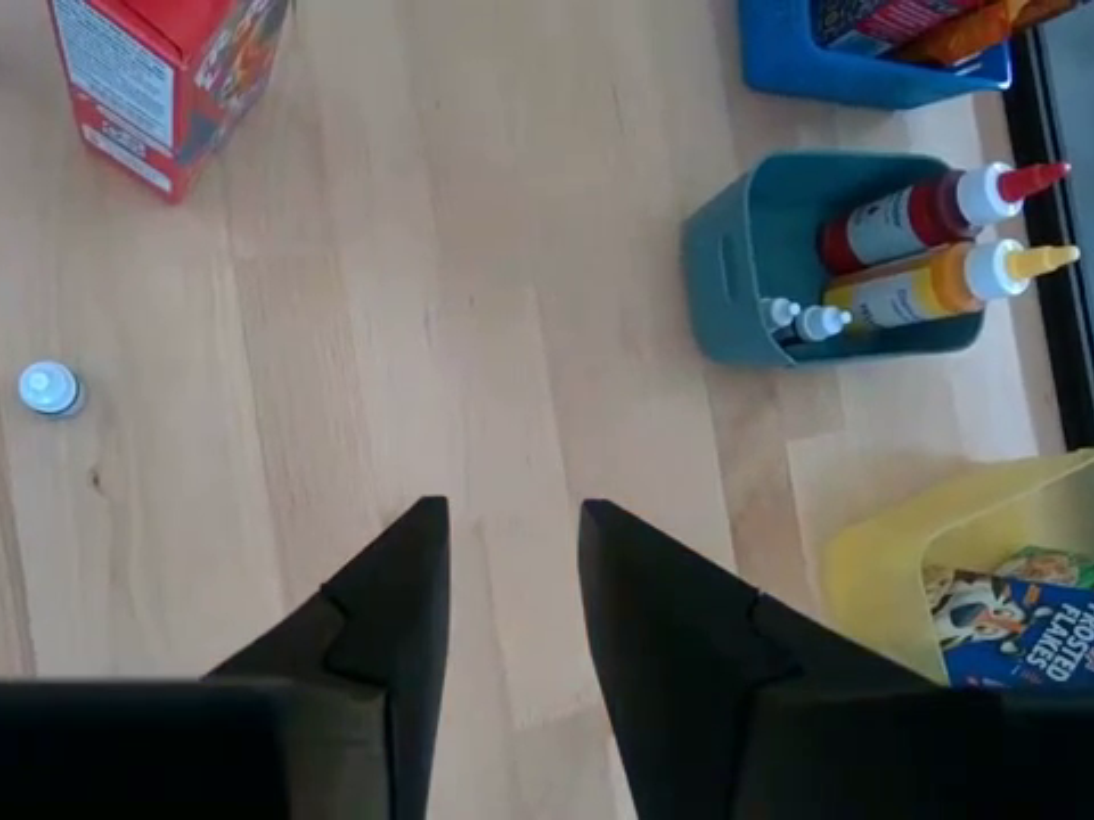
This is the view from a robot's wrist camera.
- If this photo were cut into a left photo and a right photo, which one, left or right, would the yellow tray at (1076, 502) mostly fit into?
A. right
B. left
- A. right
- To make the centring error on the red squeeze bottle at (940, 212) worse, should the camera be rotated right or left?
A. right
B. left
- B. left
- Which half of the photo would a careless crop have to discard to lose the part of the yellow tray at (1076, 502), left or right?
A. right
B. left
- A. right
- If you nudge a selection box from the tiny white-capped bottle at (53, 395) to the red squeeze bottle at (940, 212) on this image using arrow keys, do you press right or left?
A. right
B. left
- A. right
